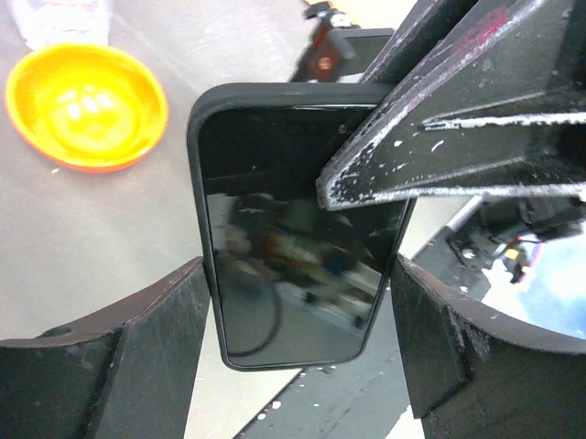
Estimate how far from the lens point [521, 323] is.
8.1 cm.

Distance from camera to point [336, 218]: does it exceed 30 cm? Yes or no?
No.

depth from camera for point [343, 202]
10.9 cm from the camera.

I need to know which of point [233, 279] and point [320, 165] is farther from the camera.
It's point [233, 279].

